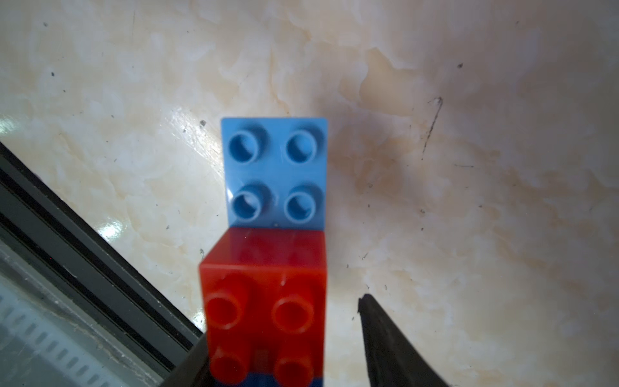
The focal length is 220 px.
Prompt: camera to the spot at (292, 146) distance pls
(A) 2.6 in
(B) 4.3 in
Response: A

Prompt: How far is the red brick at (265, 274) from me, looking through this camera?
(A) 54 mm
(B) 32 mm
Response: A

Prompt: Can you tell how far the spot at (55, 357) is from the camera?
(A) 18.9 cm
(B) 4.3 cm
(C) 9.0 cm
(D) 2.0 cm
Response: A

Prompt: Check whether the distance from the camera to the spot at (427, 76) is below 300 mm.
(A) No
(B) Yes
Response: B

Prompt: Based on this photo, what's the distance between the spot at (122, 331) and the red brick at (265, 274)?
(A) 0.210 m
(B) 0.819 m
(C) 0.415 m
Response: A

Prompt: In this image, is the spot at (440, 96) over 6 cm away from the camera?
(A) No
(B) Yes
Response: B

